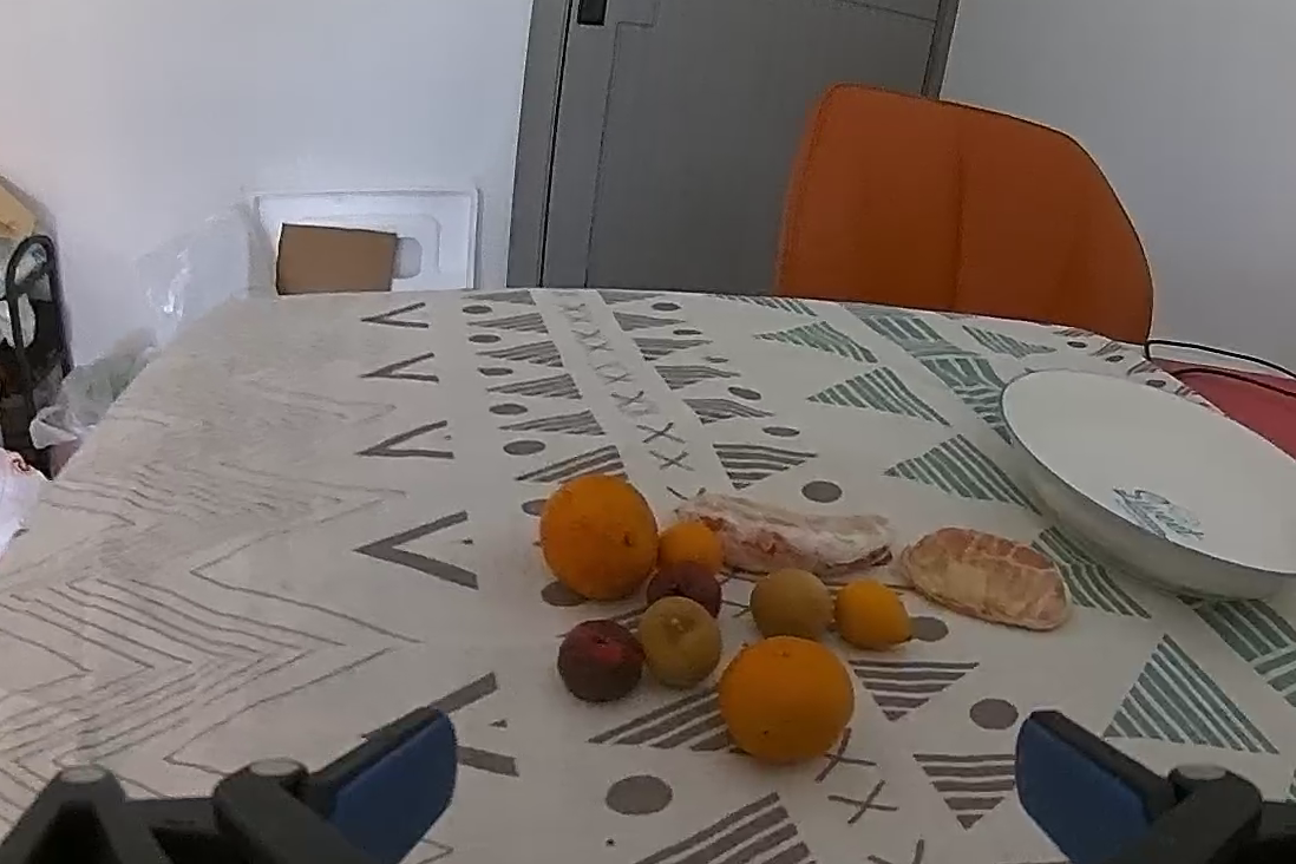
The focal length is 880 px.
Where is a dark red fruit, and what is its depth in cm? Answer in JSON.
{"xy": [601, 661], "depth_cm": 25.8}
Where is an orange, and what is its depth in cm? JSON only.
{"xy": [784, 693], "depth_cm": 24.3}
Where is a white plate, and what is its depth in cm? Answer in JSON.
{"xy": [1177, 491], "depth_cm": 45.0}
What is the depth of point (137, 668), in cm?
23.0
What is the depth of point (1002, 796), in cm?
25.3
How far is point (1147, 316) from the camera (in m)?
0.93
